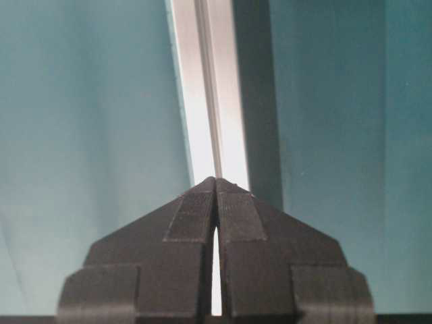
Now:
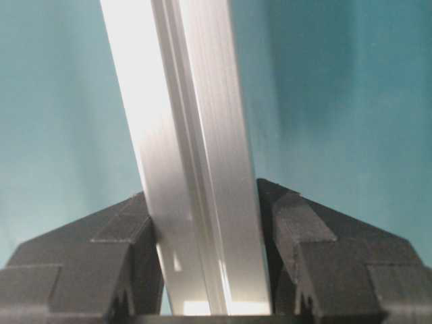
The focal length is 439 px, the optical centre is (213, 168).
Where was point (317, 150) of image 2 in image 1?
[344, 197]
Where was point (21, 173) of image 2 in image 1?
[24, 206]
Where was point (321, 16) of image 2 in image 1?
[358, 56]
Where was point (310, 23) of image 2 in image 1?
[346, 63]
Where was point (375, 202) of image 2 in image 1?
[402, 253]
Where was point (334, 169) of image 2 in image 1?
[361, 217]
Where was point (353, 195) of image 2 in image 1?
[379, 245]
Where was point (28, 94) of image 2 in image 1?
[36, 123]
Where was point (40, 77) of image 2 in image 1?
[51, 106]
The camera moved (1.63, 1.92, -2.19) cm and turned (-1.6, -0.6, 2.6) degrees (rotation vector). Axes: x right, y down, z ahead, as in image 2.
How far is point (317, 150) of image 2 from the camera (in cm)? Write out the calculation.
In image 1: (344, 197)
Lens distortion: small
Without the rotation = (344, 197) rotated by (1.6, 0.6, -2.6) degrees = (350, 179)
Disparity in x = 350 − 317 = 33 px
Pixels from centre = 350 − 213 = 137 px
Depth = (focal length × move right − pixels from centre × move ahead) / disparity = (439 × 1.63 − 137 × (-2.19)) / 33 = (715.57 − (-300.03)) / 33 = 1015.6 / 33 = 30.8 cm
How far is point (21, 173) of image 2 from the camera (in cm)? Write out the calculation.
In image 1: (24, 206)
Lens distortion: small
Without the rotation = (24, 206) rotated by (1.6, 0.6, -2.6) degrees = (31, 202)
Disparity in y = 202 − 173 = 29 px
Pixels from centre = 202 − 168 = 34 px
Depth = (focal length × move down − pixels from centre × move ahead) / disparity = (439 × 1.92 − 34 × (-2.19)) / 29 = (842.88 − (-74.46)) / 29 = 917.34 / 29 = 31.6 cm
